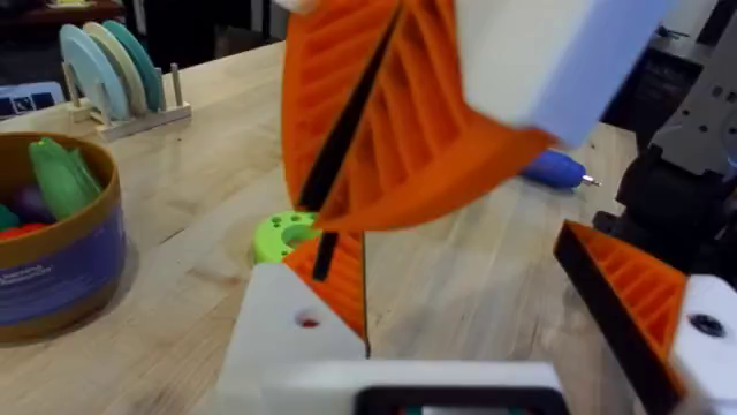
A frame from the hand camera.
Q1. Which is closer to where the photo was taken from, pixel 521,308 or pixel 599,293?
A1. Pixel 599,293

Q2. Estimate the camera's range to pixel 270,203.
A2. Around 18.4 in

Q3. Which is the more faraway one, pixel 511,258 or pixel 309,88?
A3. Pixel 511,258

